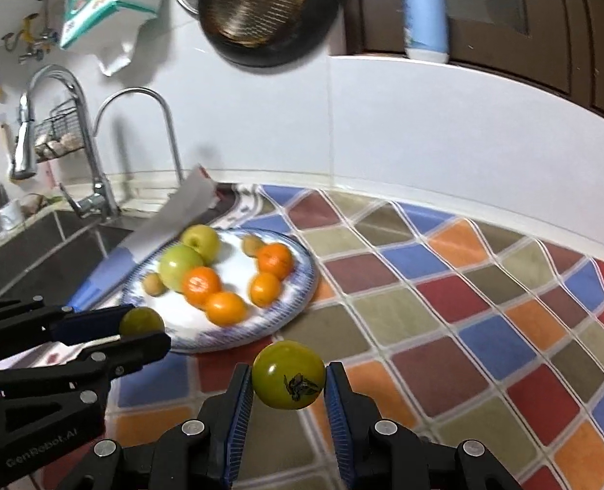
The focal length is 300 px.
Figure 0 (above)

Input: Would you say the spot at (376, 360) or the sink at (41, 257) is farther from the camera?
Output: The sink at (41, 257).
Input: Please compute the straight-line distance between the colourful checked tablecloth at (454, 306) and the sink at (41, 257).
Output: 74.4 centimetres.
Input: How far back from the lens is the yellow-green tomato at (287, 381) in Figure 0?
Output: 9.9 centimetres.
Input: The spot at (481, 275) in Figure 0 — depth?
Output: 32.2 centimetres.
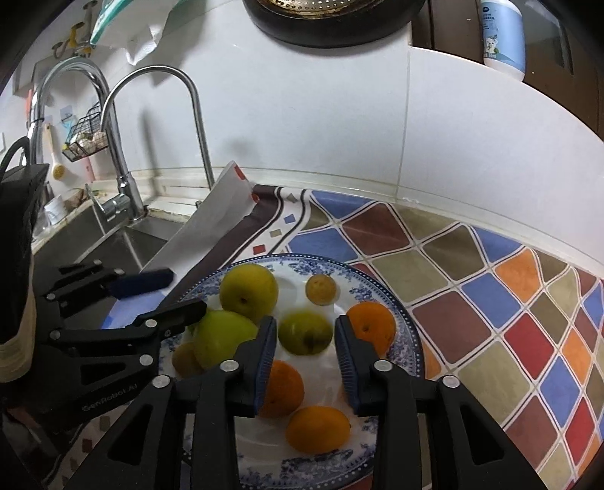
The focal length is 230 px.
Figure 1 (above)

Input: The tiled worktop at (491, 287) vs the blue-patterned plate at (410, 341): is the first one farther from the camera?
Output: Yes.
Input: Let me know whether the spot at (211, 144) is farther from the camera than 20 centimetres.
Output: Yes.
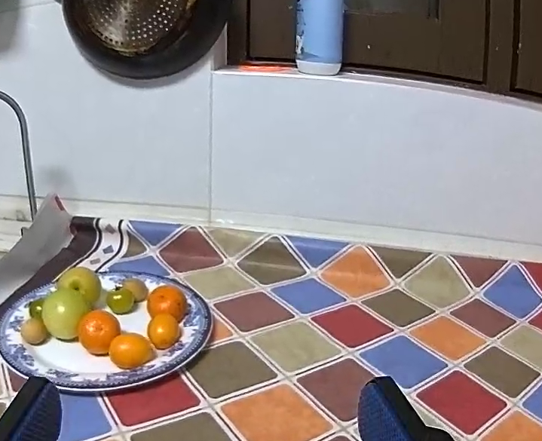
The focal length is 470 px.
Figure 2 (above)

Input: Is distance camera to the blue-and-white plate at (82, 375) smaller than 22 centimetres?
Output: No.
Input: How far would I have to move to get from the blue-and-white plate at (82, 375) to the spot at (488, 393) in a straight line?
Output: 36.7 centimetres.
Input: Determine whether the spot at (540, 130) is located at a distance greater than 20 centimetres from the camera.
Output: Yes.
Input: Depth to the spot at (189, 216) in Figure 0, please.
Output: 46.5 centimetres.
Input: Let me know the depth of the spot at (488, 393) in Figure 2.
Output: 38.0 centimetres.
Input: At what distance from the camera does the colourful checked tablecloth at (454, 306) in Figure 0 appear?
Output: 27.7 centimetres.
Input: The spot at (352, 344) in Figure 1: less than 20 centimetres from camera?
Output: Yes.
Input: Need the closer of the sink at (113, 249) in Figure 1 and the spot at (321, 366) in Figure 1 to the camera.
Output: The spot at (321, 366) in Figure 1.
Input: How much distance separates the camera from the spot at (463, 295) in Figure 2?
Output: 55.7 centimetres.
